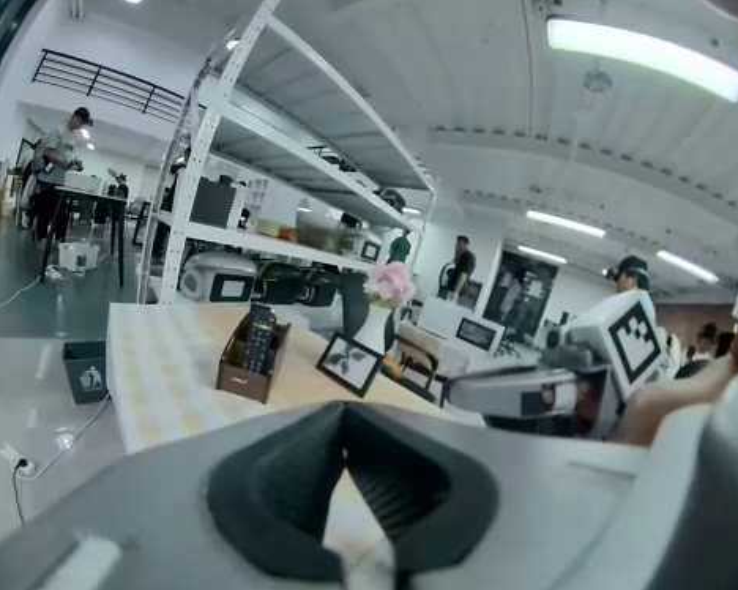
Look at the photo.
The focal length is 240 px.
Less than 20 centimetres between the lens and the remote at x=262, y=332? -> nope
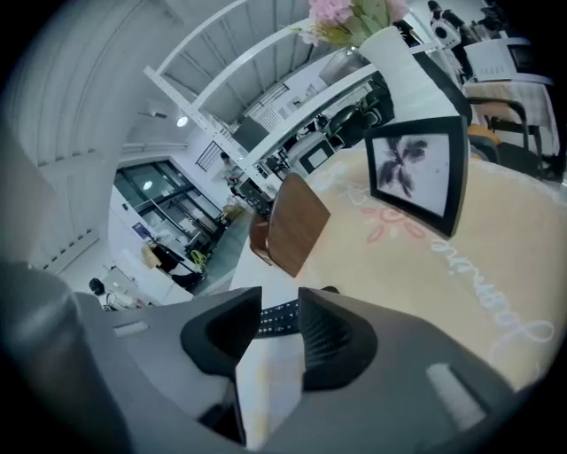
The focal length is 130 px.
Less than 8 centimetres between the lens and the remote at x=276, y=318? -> nope
